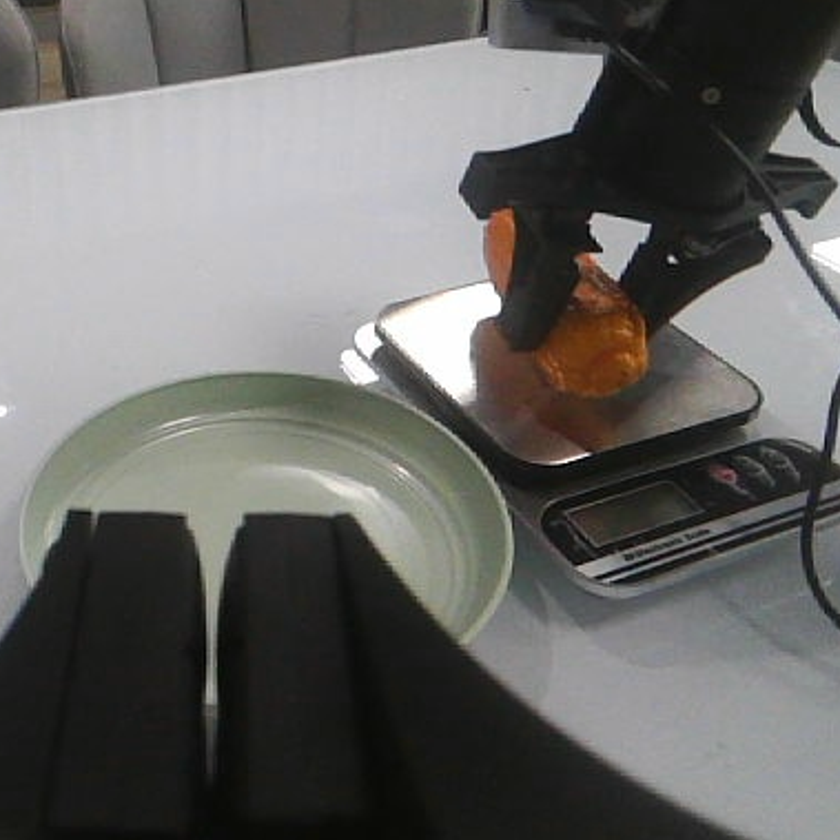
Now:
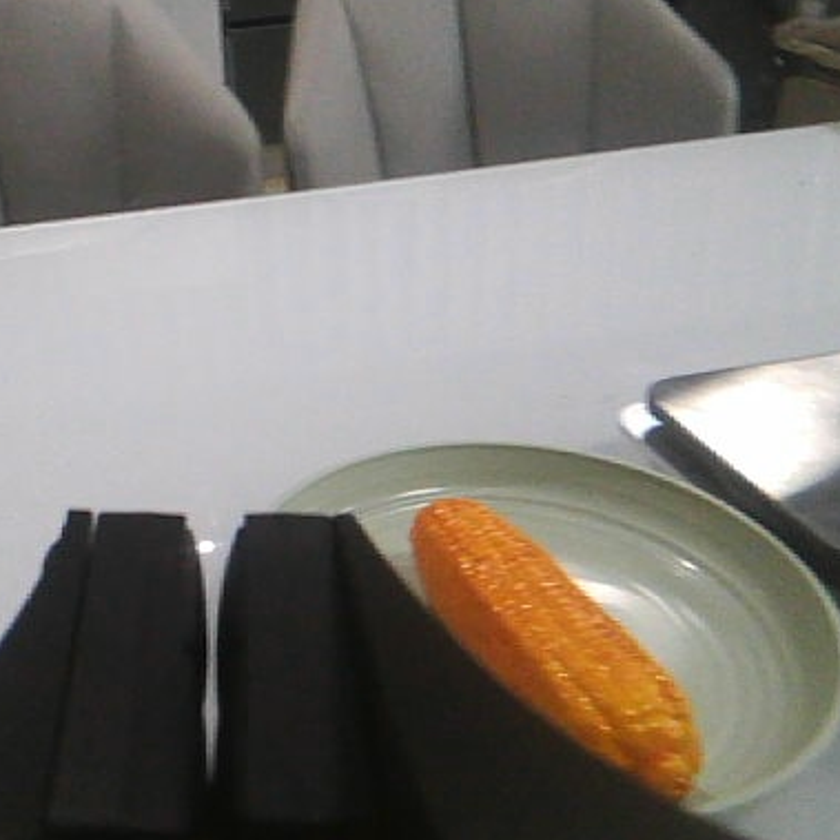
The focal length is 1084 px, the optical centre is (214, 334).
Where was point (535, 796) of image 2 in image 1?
on the gripper
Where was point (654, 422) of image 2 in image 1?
[380, 343]
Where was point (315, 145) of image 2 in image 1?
[91, 39]
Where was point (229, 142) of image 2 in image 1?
[3, 37]
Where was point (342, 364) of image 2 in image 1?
[118, 287]
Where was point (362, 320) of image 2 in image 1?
[136, 240]
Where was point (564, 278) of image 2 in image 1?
[318, 191]
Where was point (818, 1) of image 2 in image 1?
out of view
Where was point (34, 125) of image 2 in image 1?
out of view
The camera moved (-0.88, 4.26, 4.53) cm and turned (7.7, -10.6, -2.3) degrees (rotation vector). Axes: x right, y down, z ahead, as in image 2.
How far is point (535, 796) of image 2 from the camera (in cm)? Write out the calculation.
Match in image 1: it moves with the camera, so can't triangulate
Depth ≈ 6.9 cm
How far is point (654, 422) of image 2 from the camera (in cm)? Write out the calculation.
Match in image 1: (380, 343)
Lens distortion: small
Without the rotation = (380, 343) rotated by (-7.7, 10.6, 2.3) degrees = (594, 505)
Disparity in y = 505 - 422 = 83 px
Pixels from centre = 505 - 334 = 171 px
Depth = (focal length · move down - pixels from centre · move ahead) / disparity = (1084 · 4.26 - 171 · 4.53) / 83 = (4617.84 - 774.63) / 83 = 3843.21 / 83 = 46.3 cm
